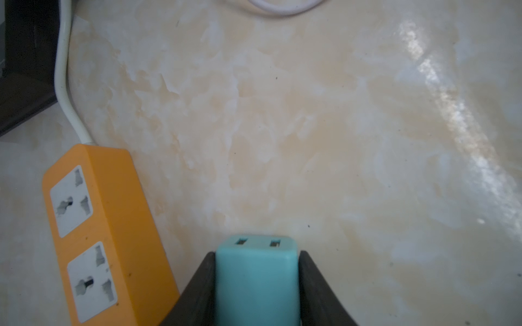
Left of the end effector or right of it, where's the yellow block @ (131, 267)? It's left for the yellow block @ (131, 267).
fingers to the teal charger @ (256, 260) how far It measures 1.7 centimetres.
